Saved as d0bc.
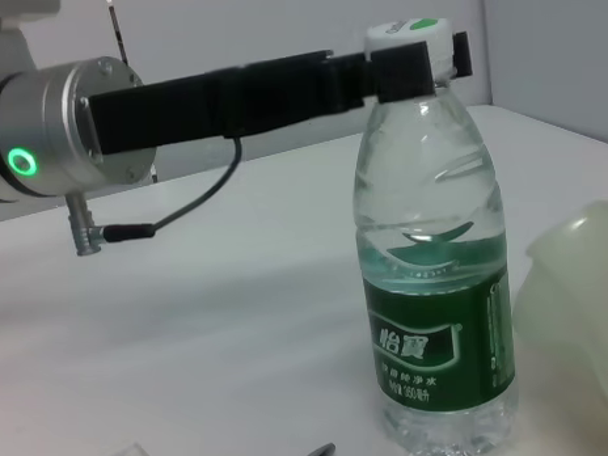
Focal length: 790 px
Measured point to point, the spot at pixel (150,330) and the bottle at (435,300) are 23.5cm apart.
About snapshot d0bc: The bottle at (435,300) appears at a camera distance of 29.9cm.
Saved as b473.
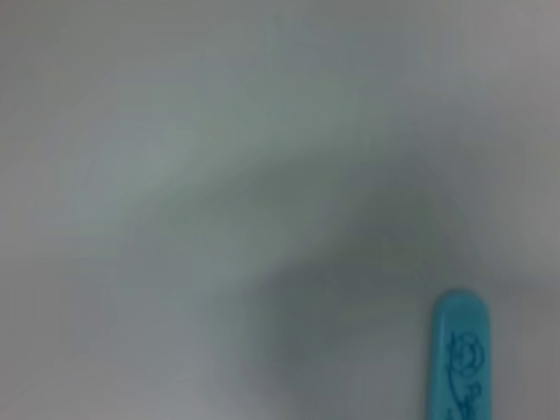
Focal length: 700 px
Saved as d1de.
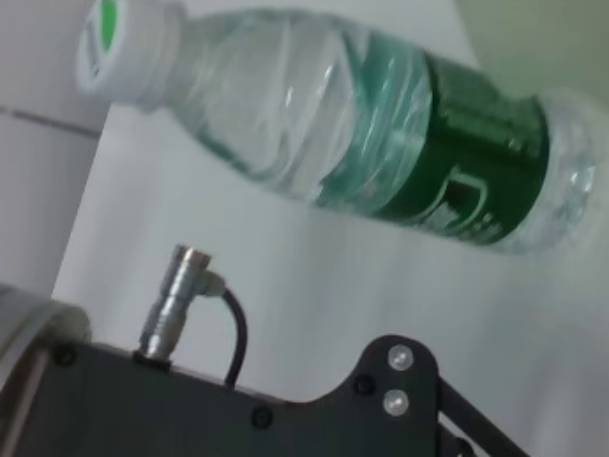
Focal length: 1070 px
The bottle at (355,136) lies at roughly 32.0cm from the camera.
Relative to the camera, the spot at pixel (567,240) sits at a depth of 37.9cm.
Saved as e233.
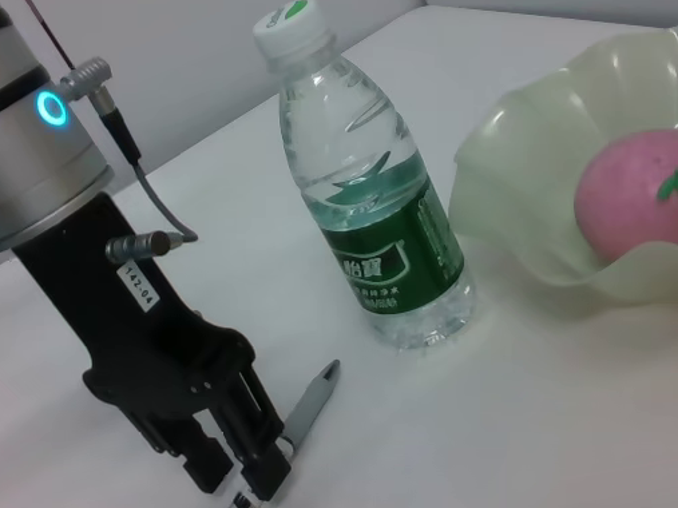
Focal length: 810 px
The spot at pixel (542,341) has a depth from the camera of 38.6cm.
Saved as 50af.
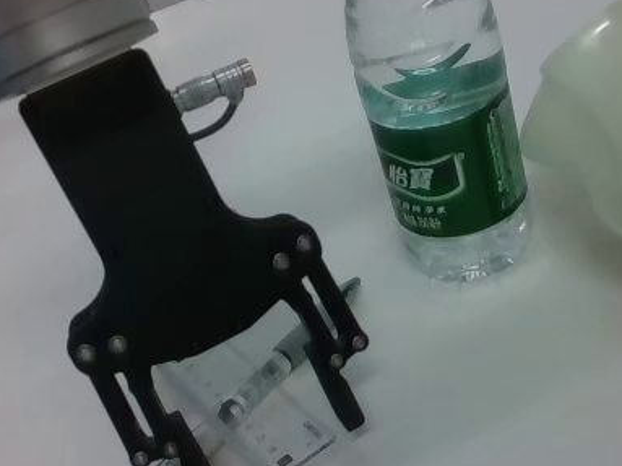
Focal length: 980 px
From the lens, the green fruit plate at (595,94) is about 45.1cm away.
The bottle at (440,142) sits 38.4cm from the camera.
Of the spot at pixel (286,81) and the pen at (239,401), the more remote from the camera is the spot at pixel (286,81).
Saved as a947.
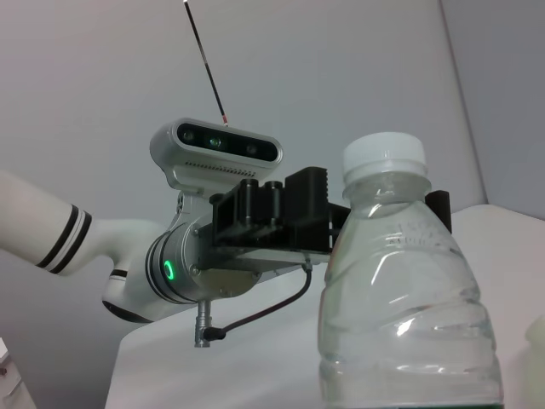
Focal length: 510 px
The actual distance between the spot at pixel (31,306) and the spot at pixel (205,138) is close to 57.0cm.
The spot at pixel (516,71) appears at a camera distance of 66.0cm.
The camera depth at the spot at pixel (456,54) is 77.7cm.
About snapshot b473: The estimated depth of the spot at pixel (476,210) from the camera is 18.6cm.
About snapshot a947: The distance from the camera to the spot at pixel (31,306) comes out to 76.2cm.
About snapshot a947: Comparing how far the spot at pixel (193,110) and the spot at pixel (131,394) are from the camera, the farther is the spot at pixel (193,110).
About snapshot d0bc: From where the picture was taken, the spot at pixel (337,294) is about 48.7cm away.
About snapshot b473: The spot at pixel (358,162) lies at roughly 18.6cm from the camera.
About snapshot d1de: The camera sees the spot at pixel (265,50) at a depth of 31.0cm.
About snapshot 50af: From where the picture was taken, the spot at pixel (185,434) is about 33.9cm away.
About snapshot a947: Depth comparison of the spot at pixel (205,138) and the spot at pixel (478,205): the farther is the spot at pixel (478,205).
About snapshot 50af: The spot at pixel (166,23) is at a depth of 79.8cm.
